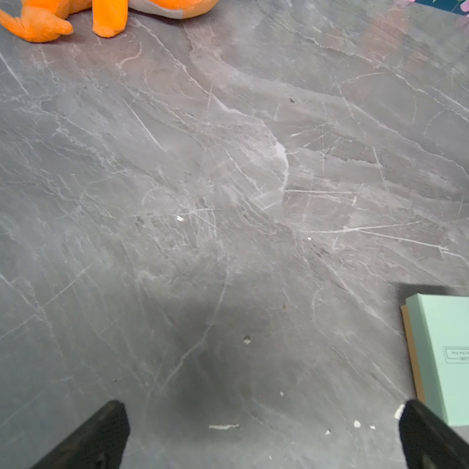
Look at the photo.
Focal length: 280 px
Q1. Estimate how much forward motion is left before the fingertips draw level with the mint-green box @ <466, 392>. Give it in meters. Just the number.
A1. 0.063

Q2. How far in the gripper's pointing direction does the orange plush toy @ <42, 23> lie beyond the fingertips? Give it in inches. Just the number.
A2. 10.1

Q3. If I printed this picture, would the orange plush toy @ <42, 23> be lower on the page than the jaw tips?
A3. no

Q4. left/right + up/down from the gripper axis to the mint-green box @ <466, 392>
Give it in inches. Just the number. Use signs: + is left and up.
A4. (-5.0, -2.7)

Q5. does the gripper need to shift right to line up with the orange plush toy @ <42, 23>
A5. no

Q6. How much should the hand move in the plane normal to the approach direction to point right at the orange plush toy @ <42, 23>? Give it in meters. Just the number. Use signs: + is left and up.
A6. (0.204, 0.146)

